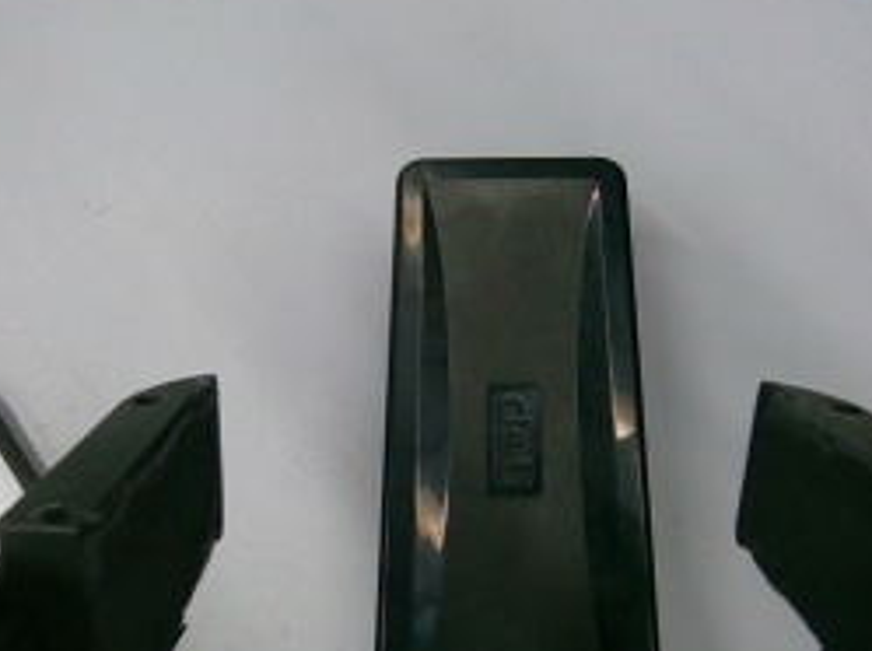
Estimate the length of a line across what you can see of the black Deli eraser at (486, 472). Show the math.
Physical size ≈ 4.6 cm
Endpoints: (386, 472), (642, 472)
Apparent size = 642 - 386 = 256 px
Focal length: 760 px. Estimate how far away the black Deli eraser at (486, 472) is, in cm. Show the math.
Distance = focal length · physical size / apparent size = 760 · 4.6 / 256 = 13.7 cm
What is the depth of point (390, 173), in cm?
19.5
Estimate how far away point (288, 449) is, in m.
0.173
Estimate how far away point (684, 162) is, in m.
0.189
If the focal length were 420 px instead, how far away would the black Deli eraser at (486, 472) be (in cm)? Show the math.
Distance = focal length · physical size / apparent size = 420 · 4.6 / 256 = 7.5 cm
